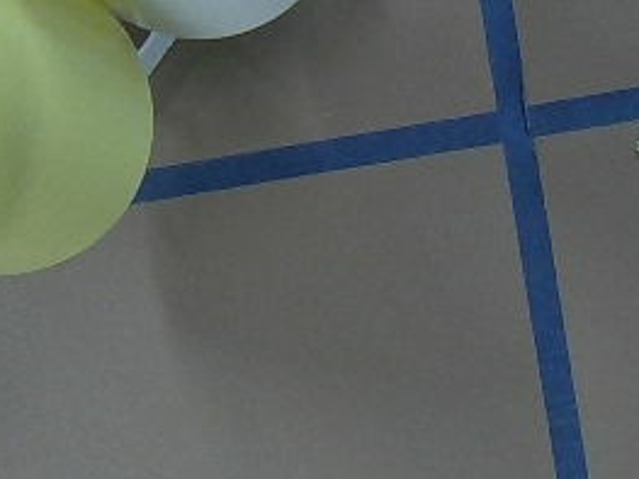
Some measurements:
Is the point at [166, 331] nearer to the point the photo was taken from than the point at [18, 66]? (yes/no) no
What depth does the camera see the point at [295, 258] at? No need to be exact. 36 cm
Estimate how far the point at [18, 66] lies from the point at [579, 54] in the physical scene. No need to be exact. 19 cm
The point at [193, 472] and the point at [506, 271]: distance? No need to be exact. 12 cm
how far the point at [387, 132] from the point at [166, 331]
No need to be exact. 9 cm
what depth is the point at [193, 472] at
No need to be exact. 36 cm
